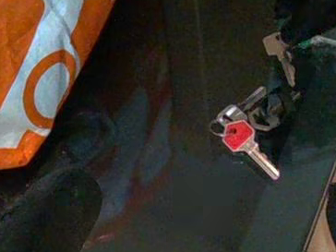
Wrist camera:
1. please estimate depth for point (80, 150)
Point (80, 150) appears at a camera distance of 29.4 centimetres.
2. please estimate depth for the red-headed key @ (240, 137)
The red-headed key @ (240, 137) appears at a camera distance of 27.3 centimetres.
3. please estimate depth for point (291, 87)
Point (291, 87) appears at a camera distance of 29.6 centimetres.
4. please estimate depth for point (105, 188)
Point (105, 188) appears at a camera distance of 27.7 centimetres.
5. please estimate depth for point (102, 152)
Point (102, 152) appears at a camera distance of 29.1 centimetres.
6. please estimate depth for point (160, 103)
Point (160, 103) appears at a camera distance of 30.5 centimetres.
